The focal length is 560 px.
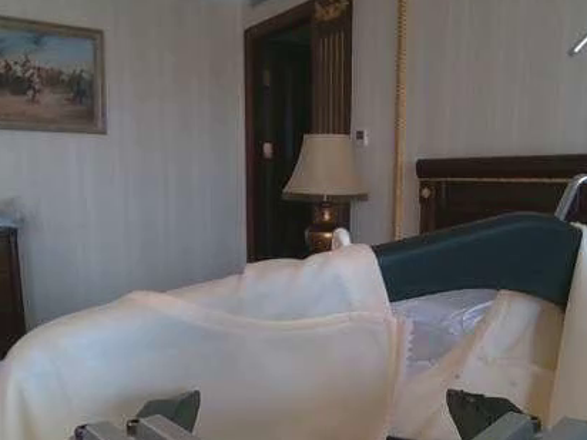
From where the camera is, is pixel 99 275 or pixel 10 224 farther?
pixel 99 275

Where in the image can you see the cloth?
(235, 351)

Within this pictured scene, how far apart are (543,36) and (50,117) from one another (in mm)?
2675

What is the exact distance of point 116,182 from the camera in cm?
362.3

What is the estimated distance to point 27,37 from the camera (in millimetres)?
3300

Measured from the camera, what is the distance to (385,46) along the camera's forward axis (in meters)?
2.835

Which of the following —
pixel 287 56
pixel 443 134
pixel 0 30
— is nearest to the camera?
pixel 443 134

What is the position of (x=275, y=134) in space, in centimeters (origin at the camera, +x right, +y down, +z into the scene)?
(-12.5, -59.7, 405.1)

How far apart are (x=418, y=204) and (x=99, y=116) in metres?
2.072

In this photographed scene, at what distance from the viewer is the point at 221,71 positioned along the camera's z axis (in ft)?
13.039

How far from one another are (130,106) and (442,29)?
2.026 m

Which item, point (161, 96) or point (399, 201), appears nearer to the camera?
point (399, 201)

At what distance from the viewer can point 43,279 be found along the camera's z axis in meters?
3.403

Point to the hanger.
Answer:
(478, 257)

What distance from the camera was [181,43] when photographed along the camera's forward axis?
3.804 metres

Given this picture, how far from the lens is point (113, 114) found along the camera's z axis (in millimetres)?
3592

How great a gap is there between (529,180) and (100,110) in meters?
2.572

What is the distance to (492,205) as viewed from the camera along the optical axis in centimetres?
225.3

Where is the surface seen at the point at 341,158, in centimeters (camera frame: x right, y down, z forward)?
(23.4, -29.5, 278.8)
